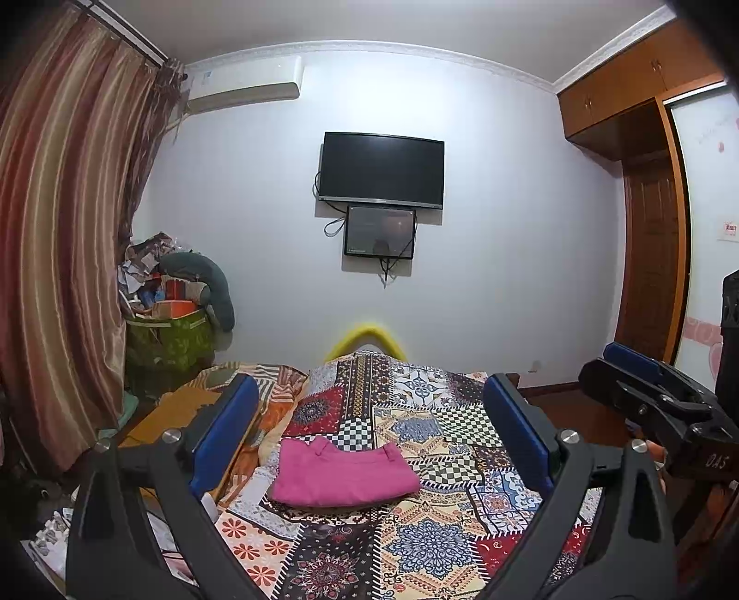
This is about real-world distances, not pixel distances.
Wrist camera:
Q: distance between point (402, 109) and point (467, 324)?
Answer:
1.47 meters
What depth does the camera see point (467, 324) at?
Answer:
1.77 meters
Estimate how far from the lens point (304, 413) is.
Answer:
0.77 meters
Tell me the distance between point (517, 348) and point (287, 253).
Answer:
1.68 meters
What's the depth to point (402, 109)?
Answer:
1.53 meters
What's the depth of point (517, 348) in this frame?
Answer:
1.82 meters
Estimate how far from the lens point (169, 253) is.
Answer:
1.45 meters
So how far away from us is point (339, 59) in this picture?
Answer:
1.45 meters
